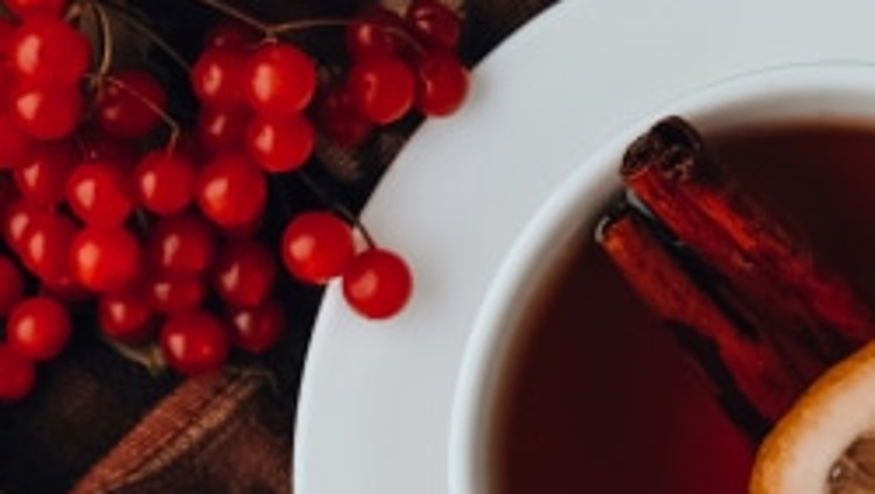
Could you tell me the width of the cinnamon stick at (747, 243)? Just about 1.1 cm.
From where this photo was taken, how far away is the cinnamon stick at (747, 243)? Close to 42.8 cm.
